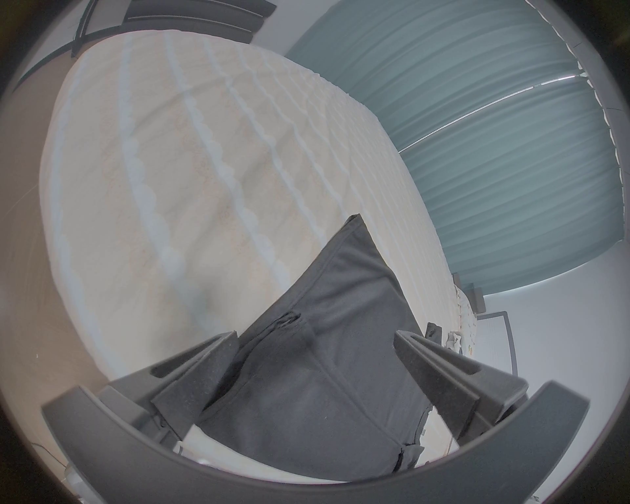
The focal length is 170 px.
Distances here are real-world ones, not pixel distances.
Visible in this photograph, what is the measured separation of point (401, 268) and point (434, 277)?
0.412 meters

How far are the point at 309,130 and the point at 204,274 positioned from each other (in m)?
0.299

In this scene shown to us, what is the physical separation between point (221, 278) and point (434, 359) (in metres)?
0.144

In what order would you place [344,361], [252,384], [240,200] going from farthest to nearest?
1. [344,361]
2. [240,200]
3. [252,384]

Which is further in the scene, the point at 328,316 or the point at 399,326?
the point at 399,326

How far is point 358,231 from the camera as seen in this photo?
267 mm

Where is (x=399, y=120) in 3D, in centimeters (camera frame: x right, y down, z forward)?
(71.0, -110.4, 111.2)

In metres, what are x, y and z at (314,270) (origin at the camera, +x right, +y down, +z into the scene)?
(0.000, 0.021, 0.190)

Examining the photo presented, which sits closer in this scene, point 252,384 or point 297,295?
point 252,384

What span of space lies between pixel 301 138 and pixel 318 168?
0.060 metres

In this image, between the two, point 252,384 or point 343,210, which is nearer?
point 252,384

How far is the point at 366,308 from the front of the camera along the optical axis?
0.759 ft

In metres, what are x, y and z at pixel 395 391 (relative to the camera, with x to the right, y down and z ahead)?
(0.153, 0.261, 0.244)

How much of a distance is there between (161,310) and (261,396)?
10.2 cm

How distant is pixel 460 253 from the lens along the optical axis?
1.342m

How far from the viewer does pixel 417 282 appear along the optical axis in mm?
443

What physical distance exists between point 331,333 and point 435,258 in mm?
871

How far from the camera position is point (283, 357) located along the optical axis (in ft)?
0.444

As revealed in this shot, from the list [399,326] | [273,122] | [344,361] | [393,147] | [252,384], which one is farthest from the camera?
[393,147]

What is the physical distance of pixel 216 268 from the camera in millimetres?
122

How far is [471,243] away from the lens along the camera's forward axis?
4.058 feet

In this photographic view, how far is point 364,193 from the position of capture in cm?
34.3

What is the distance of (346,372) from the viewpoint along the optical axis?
178 mm
